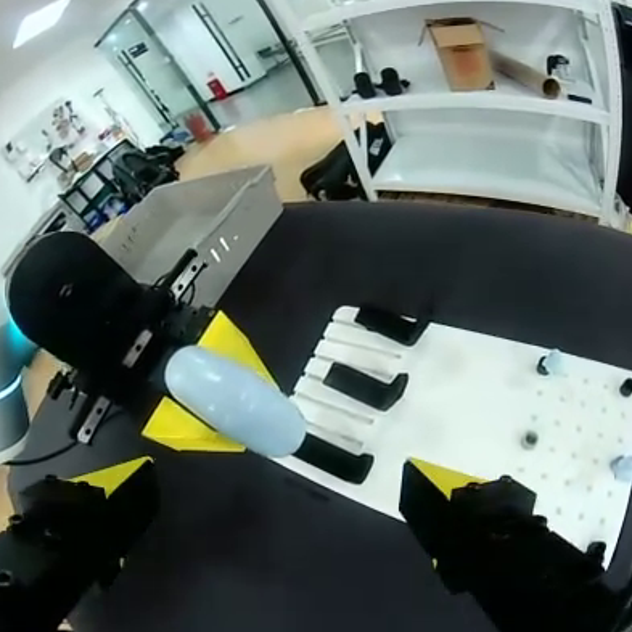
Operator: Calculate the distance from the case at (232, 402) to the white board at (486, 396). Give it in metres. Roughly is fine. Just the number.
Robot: 0.20
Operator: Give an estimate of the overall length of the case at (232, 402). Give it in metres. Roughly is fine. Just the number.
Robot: 0.06
